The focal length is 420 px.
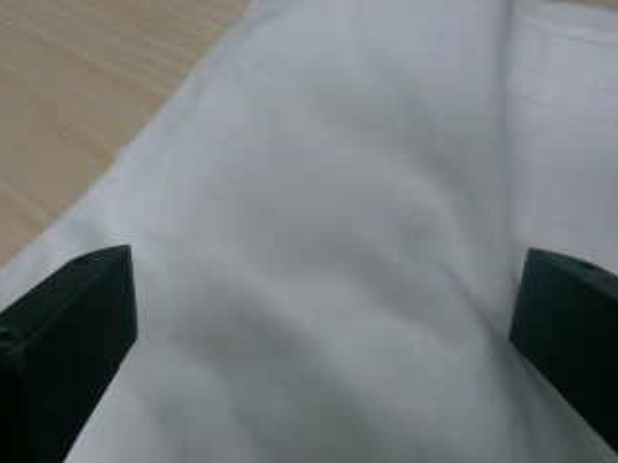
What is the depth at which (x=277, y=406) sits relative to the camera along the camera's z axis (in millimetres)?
98

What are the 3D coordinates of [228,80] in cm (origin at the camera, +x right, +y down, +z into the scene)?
(-2.3, -4.3, 11.7)

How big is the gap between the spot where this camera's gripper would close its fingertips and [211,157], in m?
0.04

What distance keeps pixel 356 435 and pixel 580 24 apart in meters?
0.12

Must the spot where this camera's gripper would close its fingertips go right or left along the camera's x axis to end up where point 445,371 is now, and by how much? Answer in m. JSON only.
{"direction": "right", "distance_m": 0.027}

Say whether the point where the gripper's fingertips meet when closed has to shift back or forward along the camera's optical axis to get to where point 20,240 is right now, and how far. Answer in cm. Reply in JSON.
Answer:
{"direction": "forward", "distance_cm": 3.7}

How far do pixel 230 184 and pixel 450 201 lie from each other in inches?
2.17

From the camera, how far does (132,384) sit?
0.354 feet

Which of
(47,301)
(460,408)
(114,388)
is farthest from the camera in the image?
(114,388)

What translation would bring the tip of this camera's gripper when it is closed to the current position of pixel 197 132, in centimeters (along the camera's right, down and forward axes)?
(-3.3, -3.4, 0.3)

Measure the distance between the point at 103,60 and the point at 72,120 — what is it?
3.0 cm

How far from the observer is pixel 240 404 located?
0.10 metres

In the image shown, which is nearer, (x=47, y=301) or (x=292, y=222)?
(x=47, y=301)

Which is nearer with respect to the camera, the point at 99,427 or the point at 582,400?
the point at 582,400

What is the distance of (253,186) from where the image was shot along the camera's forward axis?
0.359ft

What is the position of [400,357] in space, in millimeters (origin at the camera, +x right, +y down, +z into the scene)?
(20, 28, 94)

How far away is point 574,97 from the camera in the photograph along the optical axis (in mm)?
106

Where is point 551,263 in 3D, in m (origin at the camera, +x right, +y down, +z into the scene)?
(0.044, 0.006, 0.080)

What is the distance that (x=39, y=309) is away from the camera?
60mm

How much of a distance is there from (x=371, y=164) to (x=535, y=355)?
0.175 feet

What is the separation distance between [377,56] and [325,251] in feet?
0.17

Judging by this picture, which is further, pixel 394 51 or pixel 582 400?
pixel 394 51

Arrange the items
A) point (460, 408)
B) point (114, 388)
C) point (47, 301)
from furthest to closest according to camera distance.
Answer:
point (114, 388) → point (460, 408) → point (47, 301)

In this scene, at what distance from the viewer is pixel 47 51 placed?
0.18 metres

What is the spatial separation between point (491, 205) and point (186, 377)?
0.09 metres

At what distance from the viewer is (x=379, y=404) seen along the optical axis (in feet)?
0.30

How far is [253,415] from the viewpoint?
0.323 feet
